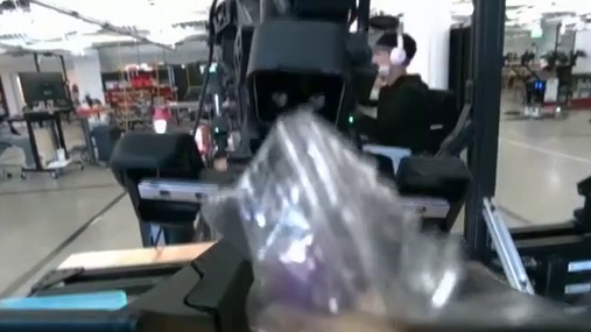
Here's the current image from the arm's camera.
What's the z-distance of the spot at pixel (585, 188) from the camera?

The depth is 0.67 m.

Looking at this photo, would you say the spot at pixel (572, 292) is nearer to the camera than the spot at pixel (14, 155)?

Yes.

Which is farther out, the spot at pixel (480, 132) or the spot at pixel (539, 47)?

The spot at pixel (539, 47) lies farther out.

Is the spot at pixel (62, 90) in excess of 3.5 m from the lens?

Yes.

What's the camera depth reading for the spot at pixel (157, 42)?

I'd estimate 4.95 m.

